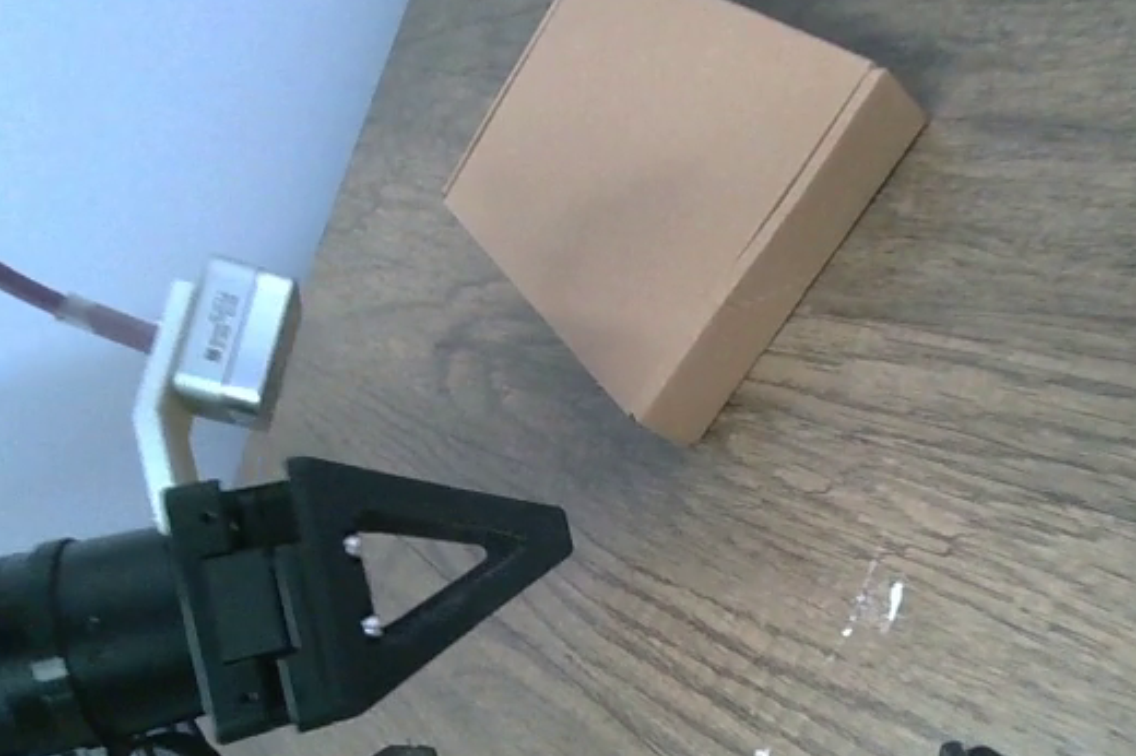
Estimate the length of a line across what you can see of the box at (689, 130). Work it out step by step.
True size ≈ 13.0 cm
Endpoints: (552, 323), (769, 19)
Apparent size = √((769 - 552)² + (323 - 19)²) = 374 px
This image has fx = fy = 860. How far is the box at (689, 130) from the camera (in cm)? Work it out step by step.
Distance from the camera = focal length × true size / apparent size = 860 × 13.0 / 374 = 29.9 cm
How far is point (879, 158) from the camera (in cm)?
27.1
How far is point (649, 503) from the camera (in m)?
0.318
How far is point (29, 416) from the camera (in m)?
0.559
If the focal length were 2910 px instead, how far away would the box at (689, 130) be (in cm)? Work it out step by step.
Distance from the camera = focal length × true size / apparent size = 2910 × 13.0 / 374 = 101.1 cm
